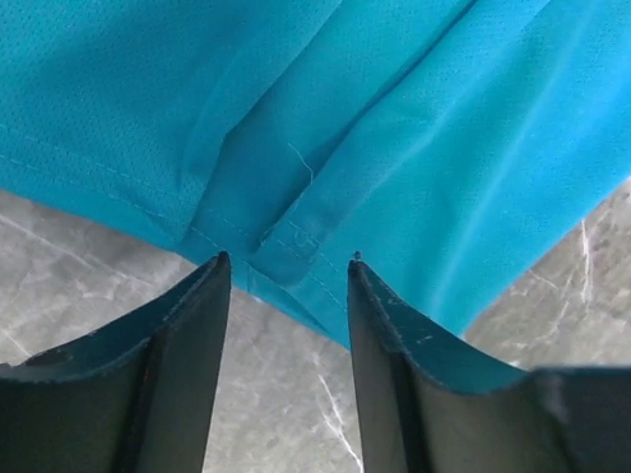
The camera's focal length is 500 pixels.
Is the teal cloth at (x=321, y=66) at a distance of less than 11 cm from the tips of the gripper fingers? Format: JSON

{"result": true}

